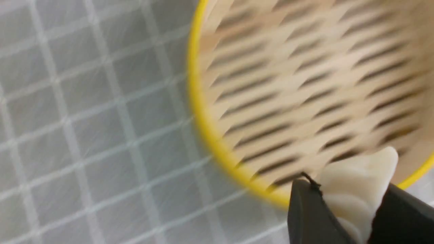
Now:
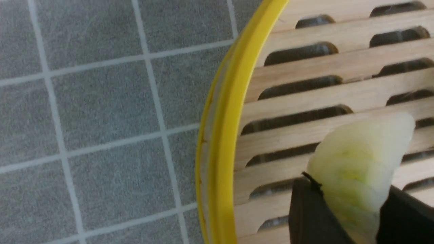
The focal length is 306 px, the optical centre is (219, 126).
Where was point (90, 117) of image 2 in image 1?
[126, 80]
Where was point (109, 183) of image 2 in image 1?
[141, 113]
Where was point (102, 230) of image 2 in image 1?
[142, 138]
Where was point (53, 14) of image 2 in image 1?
[99, 30]
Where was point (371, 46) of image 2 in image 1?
[272, 12]
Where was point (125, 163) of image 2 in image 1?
[148, 101]
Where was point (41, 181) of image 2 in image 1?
[106, 116]
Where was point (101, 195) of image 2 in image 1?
[138, 120]
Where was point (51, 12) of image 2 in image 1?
[97, 29]
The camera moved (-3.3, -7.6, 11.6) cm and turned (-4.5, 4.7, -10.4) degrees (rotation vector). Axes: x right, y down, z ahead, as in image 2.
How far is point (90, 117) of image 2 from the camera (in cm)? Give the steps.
Match in image 1: (126, 80)
Lens distortion: small
With the camera's turn undone = (126, 80) rotated by (4.5, -4.7, 10.4) degrees = (109, 34)
Disparity in y = 34 - 117 = -83 px
Pixels from centre = 34 - 126 = -92 px
Depth = (focal length * move down - pixels from centre * move ahead) / disparity = (306 * (-7.6) - (-92) * 11.6) / (-83) = (-2325.6 - (-1067.2)) / (-83) = -1258.4 / (-83) = 15.2 cm
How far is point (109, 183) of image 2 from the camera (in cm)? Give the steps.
Match in image 1: (141, 113)
Lens distortion: small
With the camera's turn undone = (141, 113) rotated by (4.5, -4.7, 10.4) degrees = (119, 72)
Disparity in y = 72 - 183 = -111 px
Pixels from centre = 72 - 126 = -54 px
Depth = (focal length * move down - pixels from centre * move ahead) / disparity = (306 * (-7.6) - (-54) * 11.6) / (-111) = (-2325.6 - (-626.4)) / (-111) = -1699.2 / (-111) = 15.3 cm
